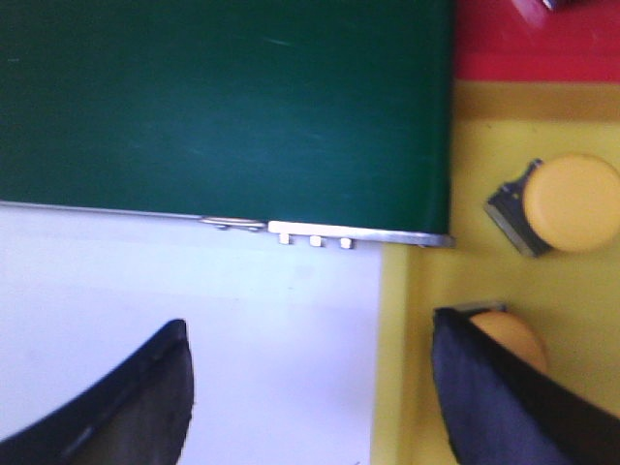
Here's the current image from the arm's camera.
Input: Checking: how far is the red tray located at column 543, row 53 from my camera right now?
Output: About 23.5 centimetres.
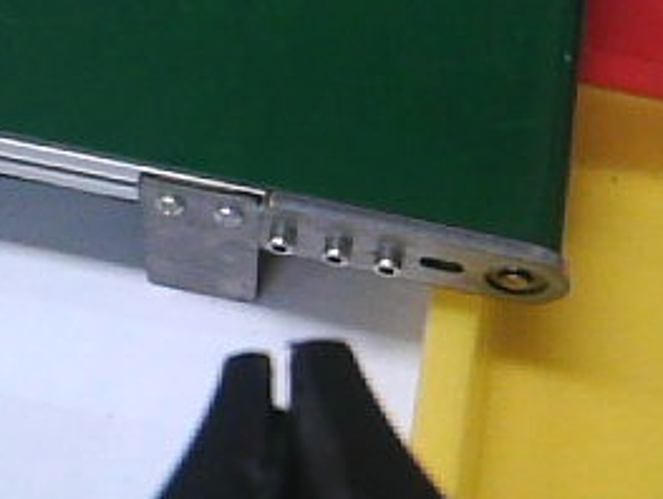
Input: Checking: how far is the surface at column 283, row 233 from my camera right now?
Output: About 32.3 centimetres.
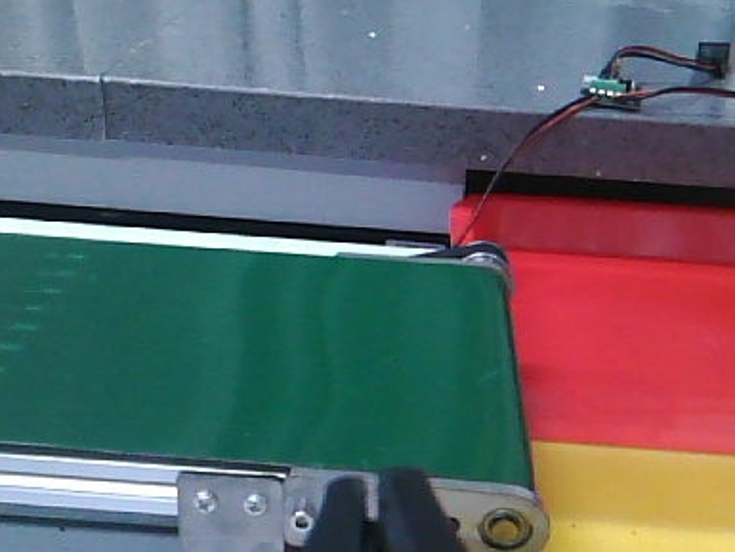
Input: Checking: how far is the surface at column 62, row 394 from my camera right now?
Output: About 31.6 centimetres.
